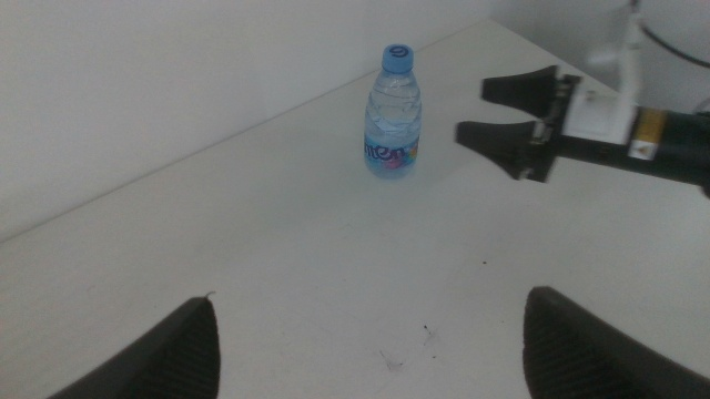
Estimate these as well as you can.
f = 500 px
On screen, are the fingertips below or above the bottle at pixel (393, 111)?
below

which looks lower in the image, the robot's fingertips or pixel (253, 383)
pixel (253, 383)

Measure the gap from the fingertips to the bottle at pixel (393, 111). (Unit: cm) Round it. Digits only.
44

